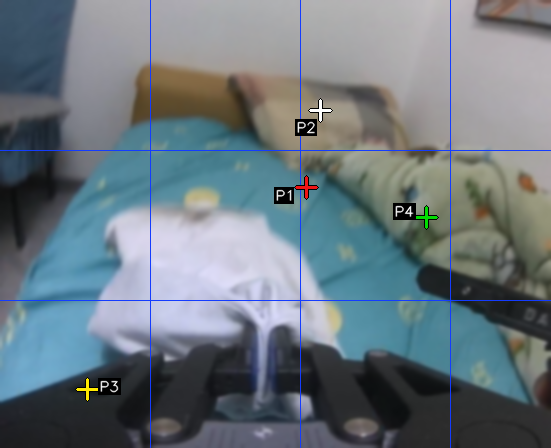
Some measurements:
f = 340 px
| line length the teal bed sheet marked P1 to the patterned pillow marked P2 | 392 mm |
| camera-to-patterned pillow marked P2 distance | 1103 mm |
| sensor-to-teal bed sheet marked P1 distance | 856 mm |
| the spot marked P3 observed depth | 69 mm |
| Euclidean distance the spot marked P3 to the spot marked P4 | 687 mm |
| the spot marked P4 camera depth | 650 mm |
